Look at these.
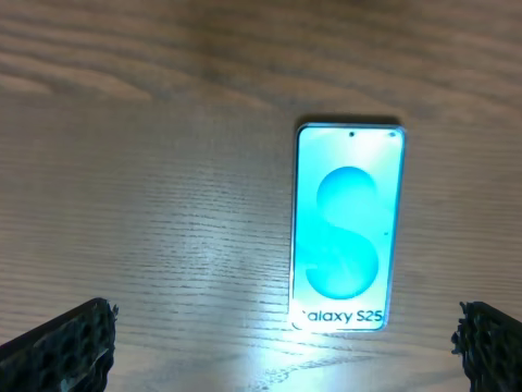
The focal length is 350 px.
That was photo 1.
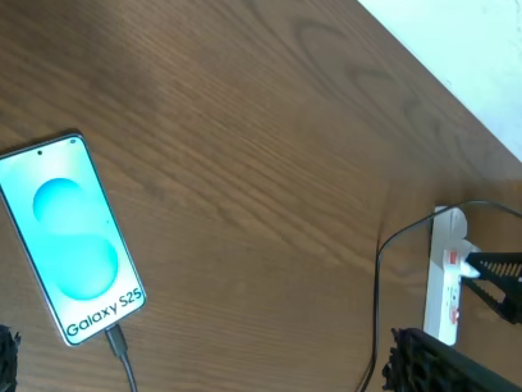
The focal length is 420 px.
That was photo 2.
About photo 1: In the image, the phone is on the right.
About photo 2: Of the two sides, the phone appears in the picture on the left.
